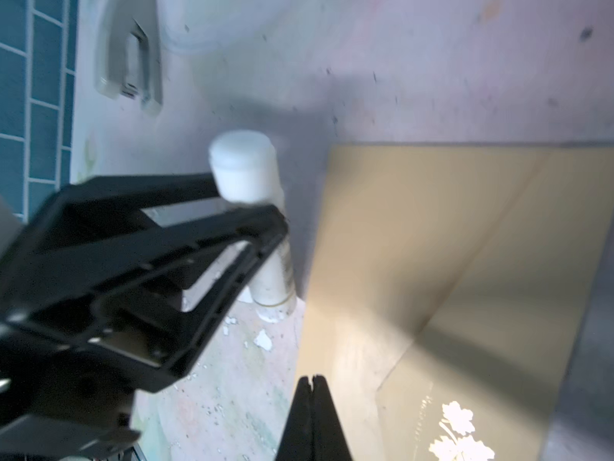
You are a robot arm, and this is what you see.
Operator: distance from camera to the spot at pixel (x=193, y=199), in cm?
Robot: approximately 11.7 centimetres
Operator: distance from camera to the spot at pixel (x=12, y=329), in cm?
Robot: approximately 7.0 centimetres
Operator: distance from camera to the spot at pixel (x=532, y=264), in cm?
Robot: approximately 9.3 centimetres
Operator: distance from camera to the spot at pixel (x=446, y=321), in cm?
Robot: approximately 10.9 centimetres
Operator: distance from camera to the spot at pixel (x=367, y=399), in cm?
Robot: approximately 13.0 centimetres
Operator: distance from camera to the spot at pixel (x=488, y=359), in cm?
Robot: approximately 10.0 centimetres
